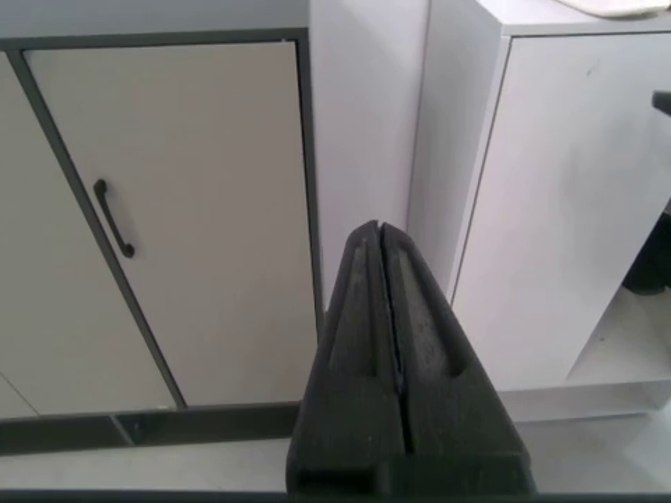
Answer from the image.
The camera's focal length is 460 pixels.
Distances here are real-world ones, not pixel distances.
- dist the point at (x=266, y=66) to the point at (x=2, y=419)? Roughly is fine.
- Roughly 723 mm.
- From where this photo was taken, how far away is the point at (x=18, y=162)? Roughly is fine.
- Roughly 445 mm.
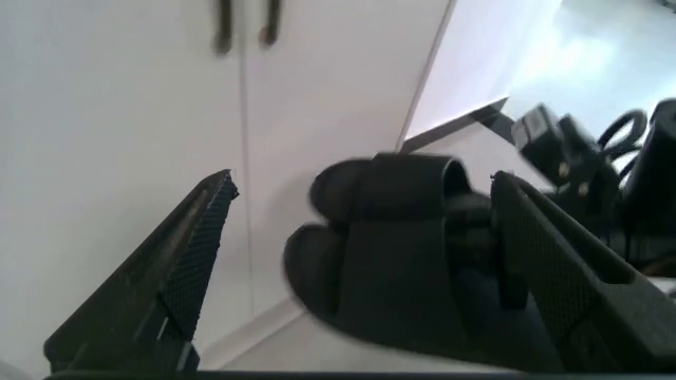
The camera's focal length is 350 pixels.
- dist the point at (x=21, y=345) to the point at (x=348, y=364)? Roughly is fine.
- Roughly 564 mm.
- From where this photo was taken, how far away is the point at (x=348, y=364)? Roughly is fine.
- Roughly 717 mm.
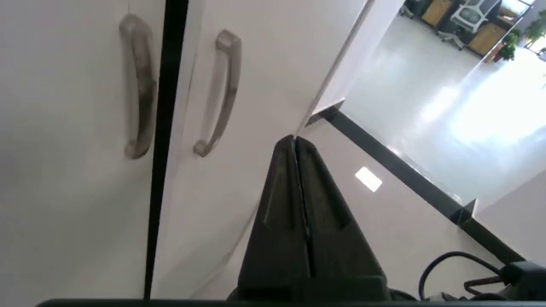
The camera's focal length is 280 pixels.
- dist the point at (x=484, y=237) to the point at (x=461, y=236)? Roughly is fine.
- Roughly 96 mm.
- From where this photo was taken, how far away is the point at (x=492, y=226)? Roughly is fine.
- Roughly 1300 mm.
